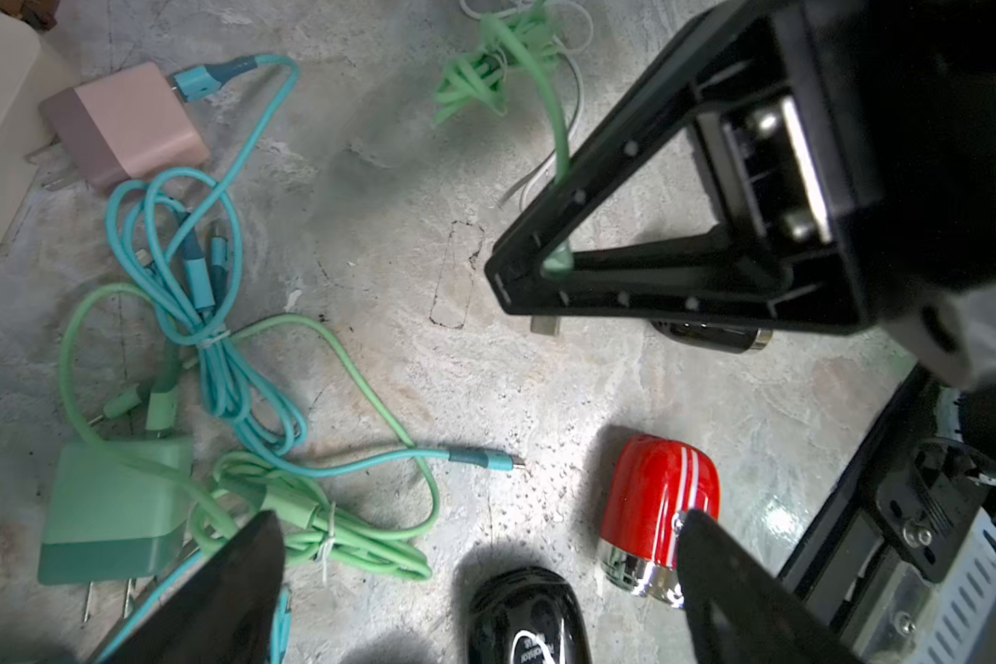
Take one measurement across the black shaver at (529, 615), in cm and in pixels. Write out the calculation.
True size ≈ 5.2 cm
Edges: (468, 615), (582, 615)
Apparent size = 582 − 468 = 114 px
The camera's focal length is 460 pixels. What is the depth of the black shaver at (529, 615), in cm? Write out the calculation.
Depth = focal length × true size ÷ apparent size = 460 × 5.2 ÷ 114 = 21.0 cm
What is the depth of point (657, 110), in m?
0.095
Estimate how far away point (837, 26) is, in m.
0.076
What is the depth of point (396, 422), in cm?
22.2
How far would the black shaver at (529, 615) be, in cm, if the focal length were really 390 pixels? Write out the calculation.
Depth = focal length × true size ÷ apparent size = 390 × 5.2 ÷ 114 = 17.8 cm
